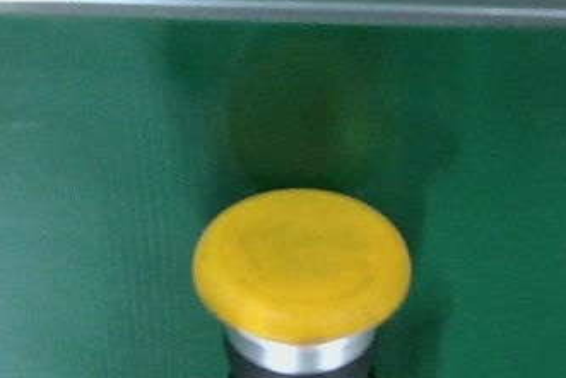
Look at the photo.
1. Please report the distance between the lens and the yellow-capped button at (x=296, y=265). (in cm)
~14.4 cm
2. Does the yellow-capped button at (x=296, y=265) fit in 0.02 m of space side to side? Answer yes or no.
No
